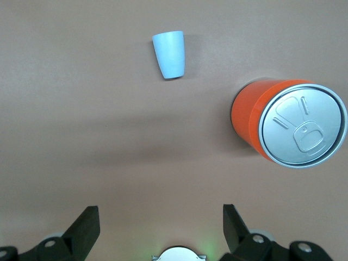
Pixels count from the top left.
Q1. Gripper needs to face the cup located at (169, 53). What's the shift across and up/down?
A: right by 0.1 centimeters; up by 20.6 centimeters B: right by 0.1 centimeters; down by 20.6 centimeters
A1. A

Q2. Would a 70 centimeters advance of the TCP along its approach vector fall short of the cup located at (169, 53)?
A: No B: Yes
A2. A

